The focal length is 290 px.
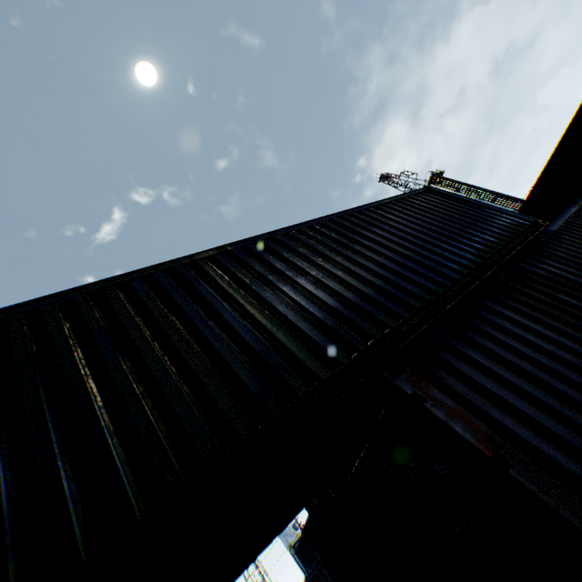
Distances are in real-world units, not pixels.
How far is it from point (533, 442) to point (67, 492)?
3564 millimetres

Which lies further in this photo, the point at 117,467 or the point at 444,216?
the point at 444,216

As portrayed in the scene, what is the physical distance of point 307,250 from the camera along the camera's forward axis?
4.79 meters

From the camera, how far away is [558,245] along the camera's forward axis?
5969 millimetres

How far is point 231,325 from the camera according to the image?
127 inches

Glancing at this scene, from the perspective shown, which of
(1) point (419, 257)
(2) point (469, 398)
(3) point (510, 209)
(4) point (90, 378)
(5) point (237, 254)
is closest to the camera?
(4) point (90, 378)

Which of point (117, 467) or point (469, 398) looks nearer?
point (117, 467)

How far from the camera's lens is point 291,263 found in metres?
4.41

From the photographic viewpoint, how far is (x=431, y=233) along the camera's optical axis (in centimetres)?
576

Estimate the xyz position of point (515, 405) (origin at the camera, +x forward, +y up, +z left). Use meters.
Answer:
(2.77, -1.09, -2.13)

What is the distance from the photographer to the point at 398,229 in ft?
19.1

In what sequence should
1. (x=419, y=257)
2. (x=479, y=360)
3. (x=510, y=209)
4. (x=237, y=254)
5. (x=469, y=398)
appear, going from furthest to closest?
1. (x=510, y=209)
2. (x=419, y=257)
3. (x=237, y=254)
4. (x=479, y=360)
5. (x=469, y=398)

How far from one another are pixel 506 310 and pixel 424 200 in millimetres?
4286

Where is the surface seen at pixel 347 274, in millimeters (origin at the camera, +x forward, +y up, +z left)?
(4316, 250, -843)

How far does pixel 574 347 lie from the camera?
3.50 metres

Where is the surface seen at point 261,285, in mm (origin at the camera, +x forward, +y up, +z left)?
(3854, 66, 391)

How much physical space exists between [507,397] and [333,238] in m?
3.38

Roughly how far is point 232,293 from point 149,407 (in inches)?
64.5

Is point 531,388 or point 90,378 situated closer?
point 90,378

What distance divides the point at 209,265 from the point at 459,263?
4051 mm

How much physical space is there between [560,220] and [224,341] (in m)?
8.77

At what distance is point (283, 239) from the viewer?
16.3ft

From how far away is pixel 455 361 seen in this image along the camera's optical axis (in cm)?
315
